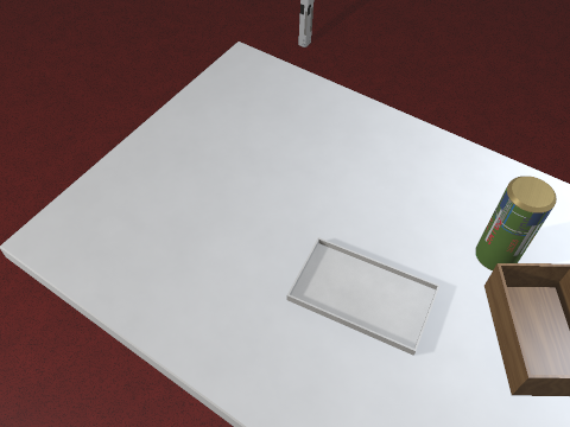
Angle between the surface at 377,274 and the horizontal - 1°
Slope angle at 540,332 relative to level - 0°
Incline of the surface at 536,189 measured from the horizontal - 0°
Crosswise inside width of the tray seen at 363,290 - 0.093 m
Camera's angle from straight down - 37°
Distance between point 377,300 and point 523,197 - 0.206 m
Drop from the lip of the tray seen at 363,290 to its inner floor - 0.010 m
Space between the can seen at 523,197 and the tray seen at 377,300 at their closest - 0.070 m
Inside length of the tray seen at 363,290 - 0.159 m
